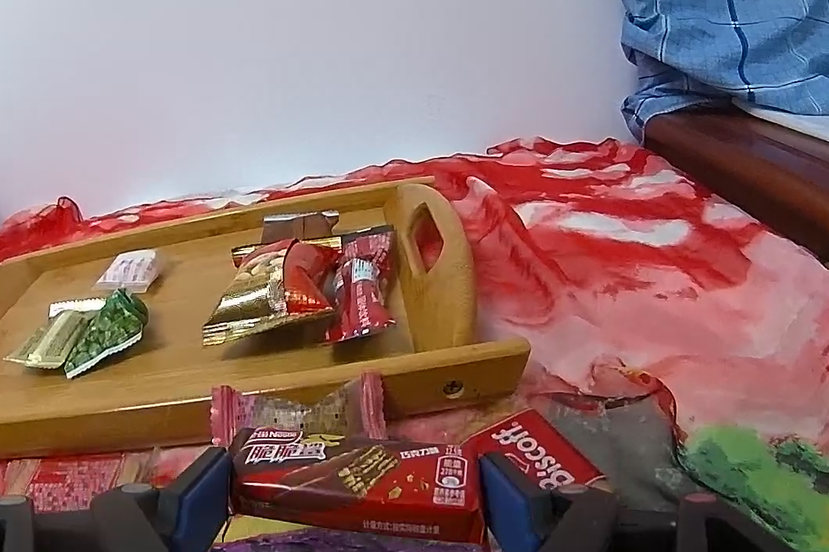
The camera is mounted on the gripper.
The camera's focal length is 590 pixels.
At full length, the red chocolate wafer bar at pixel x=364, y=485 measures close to 5.6 centimeters.
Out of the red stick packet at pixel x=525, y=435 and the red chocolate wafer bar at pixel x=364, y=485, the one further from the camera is the red stick packet.
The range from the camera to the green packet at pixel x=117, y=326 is 28.8 centimeters.
